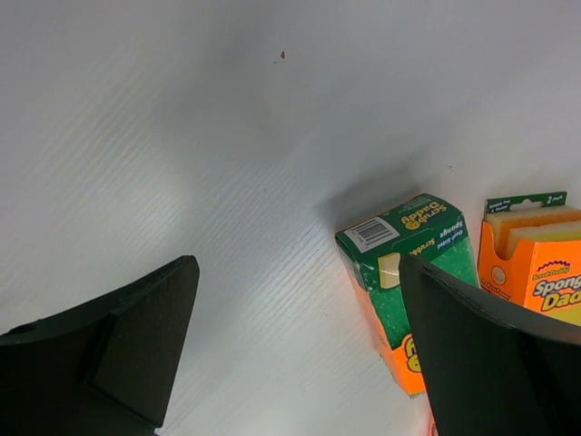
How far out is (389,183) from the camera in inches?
9.57

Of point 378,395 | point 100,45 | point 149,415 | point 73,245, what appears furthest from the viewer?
point 378,395

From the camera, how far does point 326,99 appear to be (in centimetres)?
21.9

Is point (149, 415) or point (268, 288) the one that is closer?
point (149, 415)

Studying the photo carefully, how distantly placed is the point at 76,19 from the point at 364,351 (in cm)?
29.1

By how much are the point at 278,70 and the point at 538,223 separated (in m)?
0.210

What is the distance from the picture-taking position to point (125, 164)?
0.212 meters

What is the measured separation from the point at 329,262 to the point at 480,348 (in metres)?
0.173

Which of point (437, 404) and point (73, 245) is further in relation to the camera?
point (73, 245)

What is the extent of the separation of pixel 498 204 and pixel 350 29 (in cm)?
16.4

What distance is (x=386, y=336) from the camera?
0.225 meters

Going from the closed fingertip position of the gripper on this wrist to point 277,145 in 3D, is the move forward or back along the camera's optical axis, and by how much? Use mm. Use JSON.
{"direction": "forward", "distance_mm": 74}

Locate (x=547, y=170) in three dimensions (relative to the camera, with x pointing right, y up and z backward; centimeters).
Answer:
(18.8, 3.6, -26.0)

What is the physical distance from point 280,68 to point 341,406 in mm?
268

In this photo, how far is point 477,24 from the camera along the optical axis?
0.220 metres

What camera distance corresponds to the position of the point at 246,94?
211 mm

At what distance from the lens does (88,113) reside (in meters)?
0.201

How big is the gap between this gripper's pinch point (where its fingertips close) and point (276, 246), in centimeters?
9.6

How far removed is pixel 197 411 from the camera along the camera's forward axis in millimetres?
277

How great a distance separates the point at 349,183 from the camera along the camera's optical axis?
0.238 m

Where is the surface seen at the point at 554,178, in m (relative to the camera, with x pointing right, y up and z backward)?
(0.195, 0.030, -0.263)

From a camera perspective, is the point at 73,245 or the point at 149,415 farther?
the point at 73,245

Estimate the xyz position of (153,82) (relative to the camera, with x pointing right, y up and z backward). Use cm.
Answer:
(-8.1, 7.8, -20.1)

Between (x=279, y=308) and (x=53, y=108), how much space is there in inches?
7.43

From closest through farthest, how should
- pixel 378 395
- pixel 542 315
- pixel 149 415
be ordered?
pixel 542 315
pixel 149 415
pixel 378 395

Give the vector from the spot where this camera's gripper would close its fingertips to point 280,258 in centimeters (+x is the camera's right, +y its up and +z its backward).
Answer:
(-1.1, -0.9, -9.8)

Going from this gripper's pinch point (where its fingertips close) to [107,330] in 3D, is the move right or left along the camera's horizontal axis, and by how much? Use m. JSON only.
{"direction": "left", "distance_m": 0.045}
